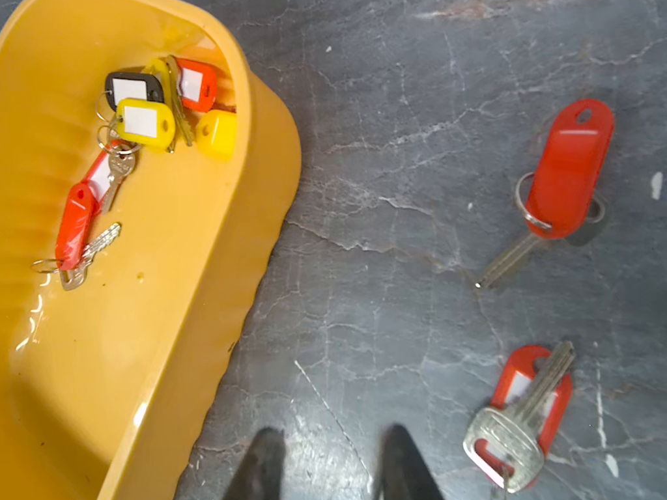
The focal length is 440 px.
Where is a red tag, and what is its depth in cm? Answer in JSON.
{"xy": [567, 172], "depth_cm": 15.2}
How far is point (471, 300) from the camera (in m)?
0.171
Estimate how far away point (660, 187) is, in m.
0.151
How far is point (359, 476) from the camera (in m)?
0.178
